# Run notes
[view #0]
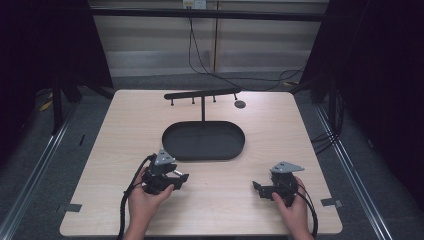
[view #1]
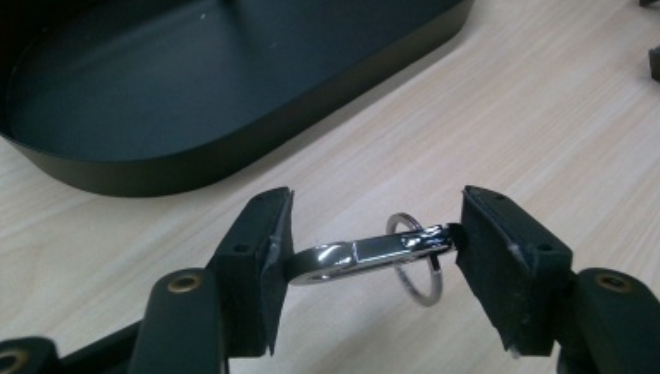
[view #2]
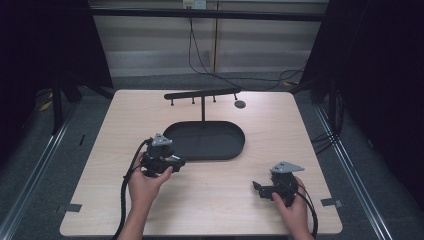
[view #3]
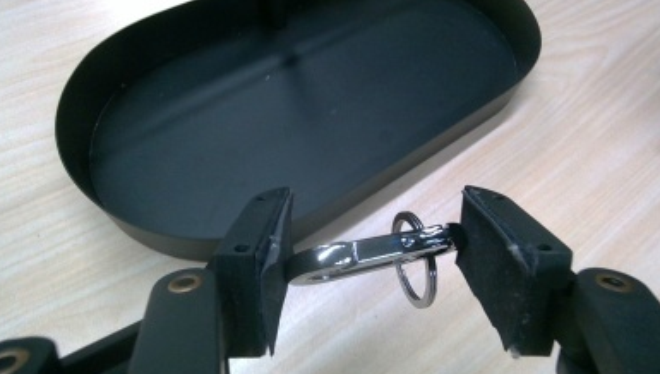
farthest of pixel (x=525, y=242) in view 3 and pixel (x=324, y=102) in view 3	Pixel (x=324, y=102) in view 3.
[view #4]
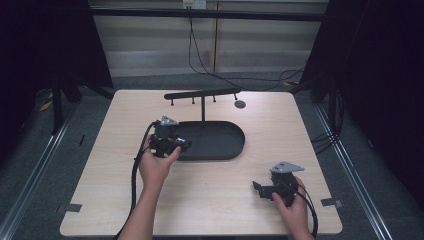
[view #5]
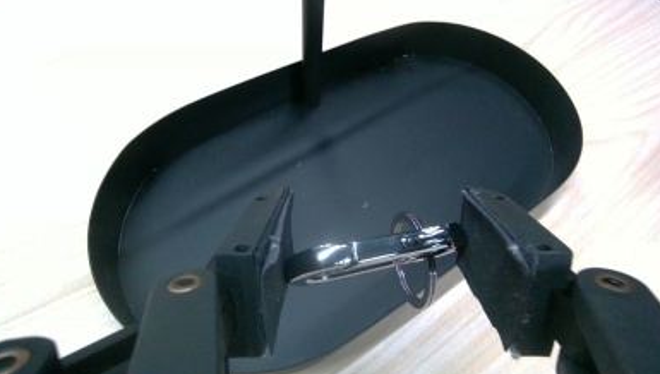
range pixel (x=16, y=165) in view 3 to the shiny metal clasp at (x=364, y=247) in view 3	19.9 centimetres.
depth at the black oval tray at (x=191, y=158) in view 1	15.1 centimetres.
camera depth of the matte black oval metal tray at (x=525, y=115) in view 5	26.9 centimetres.
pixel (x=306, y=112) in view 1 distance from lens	17.7 centimetres.
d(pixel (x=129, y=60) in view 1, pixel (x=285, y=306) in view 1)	15.7 centimetres.
